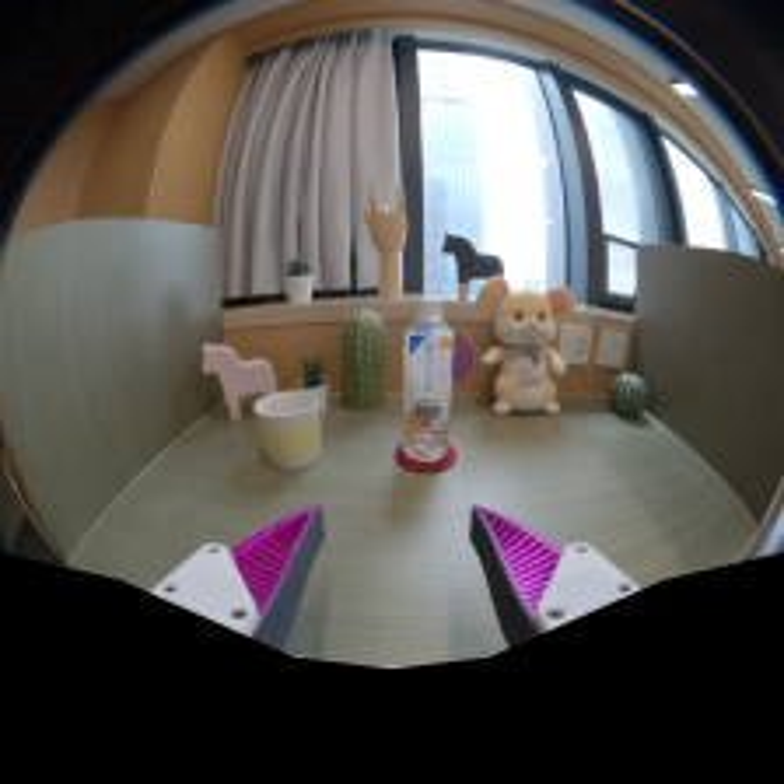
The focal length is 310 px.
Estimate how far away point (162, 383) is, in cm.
42.8
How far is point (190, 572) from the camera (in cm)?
7.2
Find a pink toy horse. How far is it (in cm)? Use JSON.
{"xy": [239, 376], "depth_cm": 52.2}
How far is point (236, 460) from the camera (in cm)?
41.9
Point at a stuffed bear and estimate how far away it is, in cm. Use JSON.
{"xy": [523, 320], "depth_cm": 50.4}
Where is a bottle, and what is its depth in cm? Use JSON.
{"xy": [428, 344], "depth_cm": 35.3}
